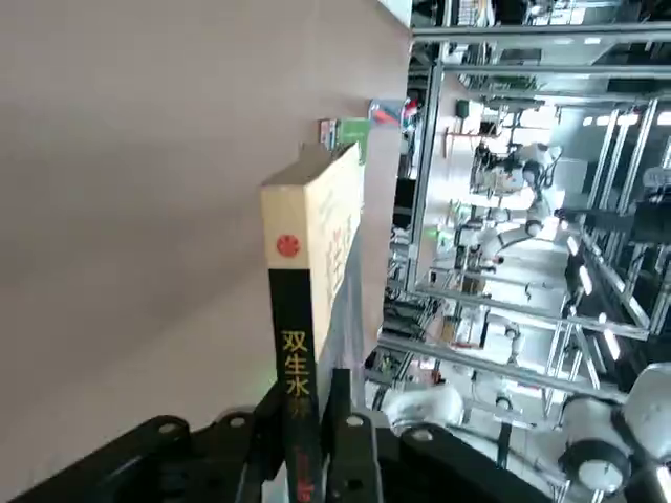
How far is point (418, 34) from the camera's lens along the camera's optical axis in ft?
4.42

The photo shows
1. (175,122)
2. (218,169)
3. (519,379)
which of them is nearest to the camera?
(175,122)

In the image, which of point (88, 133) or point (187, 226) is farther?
point (187, 226)

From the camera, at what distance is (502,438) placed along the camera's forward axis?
846 millimetres

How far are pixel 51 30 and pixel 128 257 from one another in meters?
0.23

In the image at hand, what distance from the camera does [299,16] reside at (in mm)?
723

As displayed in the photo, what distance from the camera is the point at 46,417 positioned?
1.372 ft

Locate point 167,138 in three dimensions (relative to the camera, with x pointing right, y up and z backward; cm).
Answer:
(-21.0, 14.7, -50.0)

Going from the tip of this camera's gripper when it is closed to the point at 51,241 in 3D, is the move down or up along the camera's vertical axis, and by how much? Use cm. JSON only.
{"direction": "up", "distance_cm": 6.6}

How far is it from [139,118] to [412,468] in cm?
48.0

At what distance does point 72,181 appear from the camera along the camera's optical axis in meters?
0.40

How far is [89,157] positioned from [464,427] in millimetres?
879

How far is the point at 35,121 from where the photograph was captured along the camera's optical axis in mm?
358

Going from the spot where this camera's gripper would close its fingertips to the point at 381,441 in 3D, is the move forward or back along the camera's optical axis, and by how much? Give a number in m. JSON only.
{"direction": "back", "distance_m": 0.048}

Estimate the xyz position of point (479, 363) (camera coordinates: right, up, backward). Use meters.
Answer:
(0.559, -0.416, -1.595)

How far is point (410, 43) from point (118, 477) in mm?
1542

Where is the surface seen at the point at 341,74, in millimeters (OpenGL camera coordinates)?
(9, 419, -930)

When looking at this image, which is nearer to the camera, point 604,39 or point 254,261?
point 254,261

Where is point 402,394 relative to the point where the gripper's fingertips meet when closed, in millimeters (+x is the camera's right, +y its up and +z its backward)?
(165, -282, -828)

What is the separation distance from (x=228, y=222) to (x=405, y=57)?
104.0 cm

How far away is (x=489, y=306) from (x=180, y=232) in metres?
2.15

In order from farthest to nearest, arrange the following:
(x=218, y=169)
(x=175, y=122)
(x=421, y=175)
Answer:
(x=421, y=175), (x=218, y=169), (x=175, y=122)

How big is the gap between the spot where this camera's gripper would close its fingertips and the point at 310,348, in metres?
0.06

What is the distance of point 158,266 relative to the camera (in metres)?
0.52

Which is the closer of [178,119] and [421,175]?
[178,119]

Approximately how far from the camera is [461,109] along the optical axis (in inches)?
103.68

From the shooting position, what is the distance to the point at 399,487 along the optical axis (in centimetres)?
10.1
